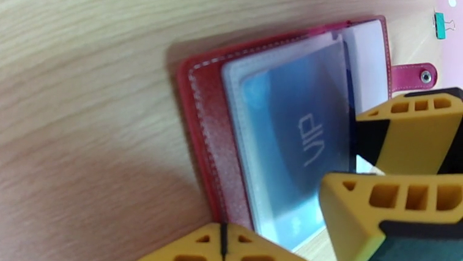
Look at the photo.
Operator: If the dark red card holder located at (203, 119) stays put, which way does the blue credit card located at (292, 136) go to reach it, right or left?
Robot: left
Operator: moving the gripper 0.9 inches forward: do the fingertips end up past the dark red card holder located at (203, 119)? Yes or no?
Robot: yes
